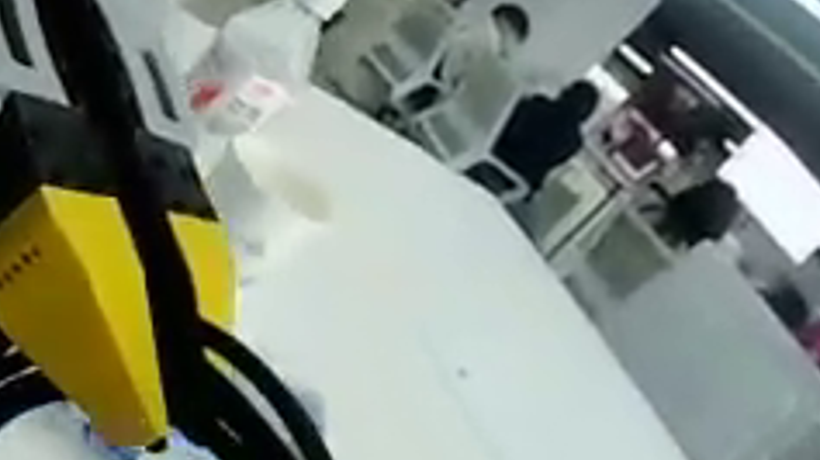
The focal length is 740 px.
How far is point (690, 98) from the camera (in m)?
3.60
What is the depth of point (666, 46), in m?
4.75
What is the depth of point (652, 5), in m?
4.62
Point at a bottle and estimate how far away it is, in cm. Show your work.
Position in the image: (250, 70)
Edges: (230, 18), (299, 86)
Span in the image = √((299 - 230)² + (86 - 18)²) = 97 px
Real span ≈ 5.9 cm
Depth = focal length · real span / span in the image = 740 · 5.9 / 97 = 45.0 cm
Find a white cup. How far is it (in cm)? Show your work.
Position in the image: (268, 202)
Edges: (216, 170), (295, 248)
Span in the image = √((295 - 216)² + (248 - 170)²) = 111 px
Real span ≈ 5.9 cm
Depth = focal length · real span / span in the image = 740 · 5.9 / 111 = 39.3 cm
